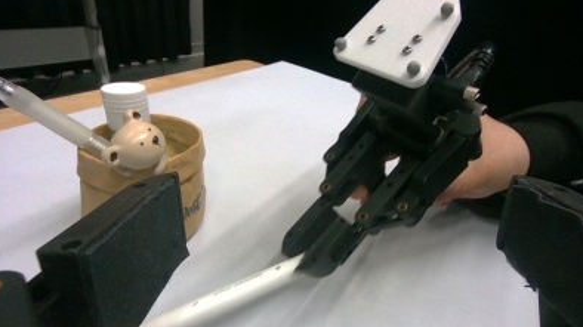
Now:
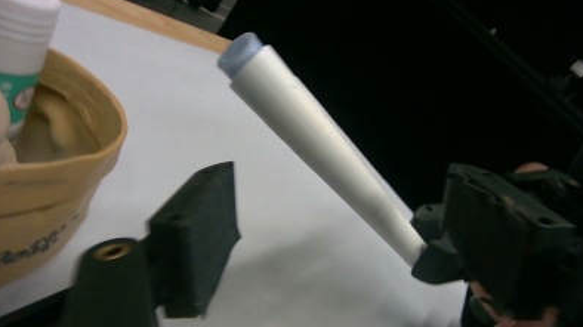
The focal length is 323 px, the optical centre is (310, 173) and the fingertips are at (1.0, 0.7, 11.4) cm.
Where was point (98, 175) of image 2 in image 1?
[200, 157]
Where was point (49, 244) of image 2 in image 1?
[198, 205]
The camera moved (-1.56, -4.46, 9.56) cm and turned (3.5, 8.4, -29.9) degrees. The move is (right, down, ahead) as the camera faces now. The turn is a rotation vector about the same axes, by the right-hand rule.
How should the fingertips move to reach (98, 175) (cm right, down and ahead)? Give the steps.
Match in image 1: (200, 157)
Lens distortion: small
Corrected for the turn = (200, 157) rotated by (-3.5, -8.4, 29.9) degrees = (166, 108)
Parallax in x = 166 - 98 = 68 px
Pixels from centre = 166 - 310 = -144 px
Depth = (focal length * move right - pixels from centre * move ahead) / parallax = (323 * (-1.56) - (-144) * 9.56) / 68 = (-503.88 - (-1376.64)) / 68 = 872.76 / 68 = 12.8 cm
Right of the camera = (x - centre x) * depth / focal length = (98 - 310) * 12.8 / 323 = -8.4 cm
Down from the camera = (y - centre y) * depth / focal length = (175 - 173) * 12.8 / 323 = 0.1 cm
From the fingertips = (right, down, depth) - fingertips = (-8.4, 0.1, 12.8) - (1.0, 0.7, 11.4) = (-9.4, -0.6, 1.4) cm
Between the fingers? no
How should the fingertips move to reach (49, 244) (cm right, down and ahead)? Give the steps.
Match in image 1: (198, 205)
Lens distortion: small
Corrected for the turn = (198, 205) rotated by (-3.5, -8.4, 29.9) degrees = (137, 150)
Parallax in y = 150 - 244 = -94 px
Pixels from centre = 150 - 173 = -23 px
Depth = (focal length * move down - pixels from centre * move ahead) / parallax = (323 * (-4.46) - (-23) * 9.56) / (-94) = (-1440.58 - (-219.88)) / (-94) = -1220.7 / (-94) = 13.0 cm
Right of the camera ≈ -10.7 cm
Down from the camera ≈ 2.9 cm
From the fingertips = (right, down, depth) - fingertips = (-10.7, 2.9, 13.0) - (1.0, 0.7, 11.4) = (-11.7, 2.2, 1.6) cm
Between the fingers? no
